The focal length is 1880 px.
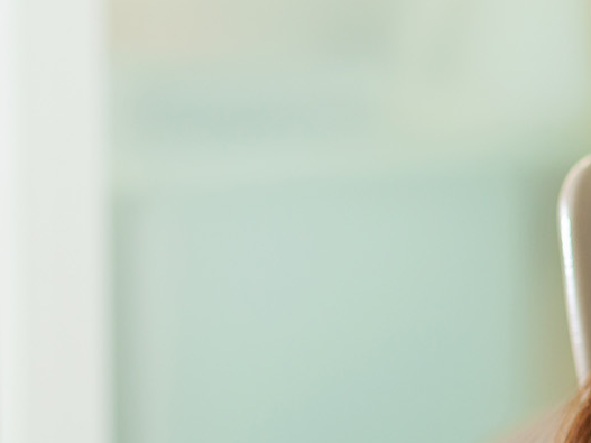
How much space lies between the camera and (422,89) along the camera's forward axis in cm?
223

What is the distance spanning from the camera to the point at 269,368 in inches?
82.3

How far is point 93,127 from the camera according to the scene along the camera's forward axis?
1891mm

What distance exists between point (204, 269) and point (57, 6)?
34cm

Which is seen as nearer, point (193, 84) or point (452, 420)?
point (193, 84)

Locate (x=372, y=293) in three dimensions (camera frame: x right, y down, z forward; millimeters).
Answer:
(90, 84, 2205)

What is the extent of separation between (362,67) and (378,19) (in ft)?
0.20

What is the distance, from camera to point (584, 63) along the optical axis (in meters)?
2.44

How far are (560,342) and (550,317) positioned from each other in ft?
0.15

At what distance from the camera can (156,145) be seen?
6.41 ft

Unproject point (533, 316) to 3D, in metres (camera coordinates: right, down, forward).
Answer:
(0.31, 0.12, 2.43)

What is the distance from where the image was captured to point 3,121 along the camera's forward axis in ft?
6.06

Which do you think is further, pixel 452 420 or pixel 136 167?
pixel 452 420

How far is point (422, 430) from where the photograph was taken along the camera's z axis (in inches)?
90.7

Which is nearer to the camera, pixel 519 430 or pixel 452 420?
pixel 519 430

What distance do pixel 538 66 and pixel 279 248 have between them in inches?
19.6

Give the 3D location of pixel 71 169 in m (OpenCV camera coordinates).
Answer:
(-0.22, -0.05, 1.88)

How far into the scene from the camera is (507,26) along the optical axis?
7.65 ft

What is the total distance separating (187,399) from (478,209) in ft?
1.65

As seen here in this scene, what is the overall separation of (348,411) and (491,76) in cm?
46

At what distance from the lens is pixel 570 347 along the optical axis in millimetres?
2535
